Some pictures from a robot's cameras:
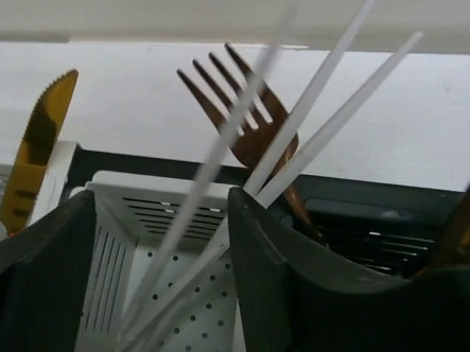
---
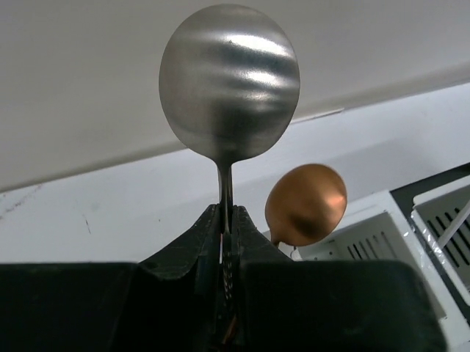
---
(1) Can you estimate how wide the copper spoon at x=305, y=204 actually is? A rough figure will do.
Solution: I'd estimate 5 centimeters.
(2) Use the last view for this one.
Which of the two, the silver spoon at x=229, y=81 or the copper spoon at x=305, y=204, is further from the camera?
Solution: The copper spoon lies farther out.
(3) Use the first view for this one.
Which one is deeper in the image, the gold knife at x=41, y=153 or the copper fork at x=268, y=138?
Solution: Probably the gold knife.
